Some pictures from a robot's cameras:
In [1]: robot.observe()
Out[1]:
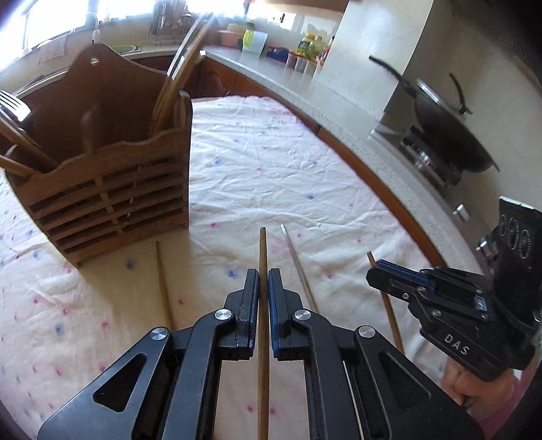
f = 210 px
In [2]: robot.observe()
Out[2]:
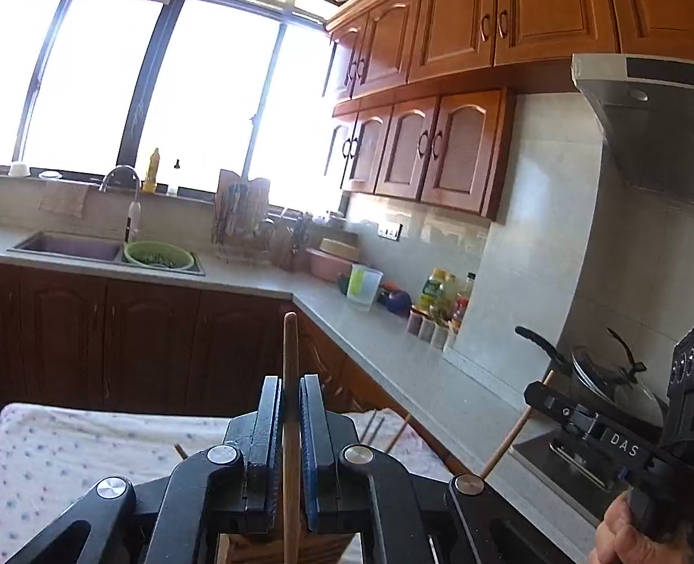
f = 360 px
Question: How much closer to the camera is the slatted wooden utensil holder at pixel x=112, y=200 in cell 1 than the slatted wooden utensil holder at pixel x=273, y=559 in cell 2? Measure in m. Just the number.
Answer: 0.135

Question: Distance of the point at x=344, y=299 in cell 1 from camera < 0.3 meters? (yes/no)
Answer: Yes.

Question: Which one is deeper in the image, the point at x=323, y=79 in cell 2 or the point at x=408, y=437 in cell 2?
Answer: point at x=323, y=79 in cell 2

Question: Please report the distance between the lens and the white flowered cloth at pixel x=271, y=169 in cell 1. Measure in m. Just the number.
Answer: 0.314

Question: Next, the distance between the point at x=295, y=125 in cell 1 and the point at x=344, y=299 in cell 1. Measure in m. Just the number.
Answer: 0.398

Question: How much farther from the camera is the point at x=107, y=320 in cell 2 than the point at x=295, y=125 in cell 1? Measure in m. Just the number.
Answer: 0.639

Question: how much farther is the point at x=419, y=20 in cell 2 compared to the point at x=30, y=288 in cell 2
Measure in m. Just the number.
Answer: 0.220

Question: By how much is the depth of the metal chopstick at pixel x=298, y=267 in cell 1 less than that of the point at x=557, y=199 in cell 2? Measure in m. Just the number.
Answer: 0.622

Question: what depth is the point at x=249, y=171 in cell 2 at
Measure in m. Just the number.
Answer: 1.909

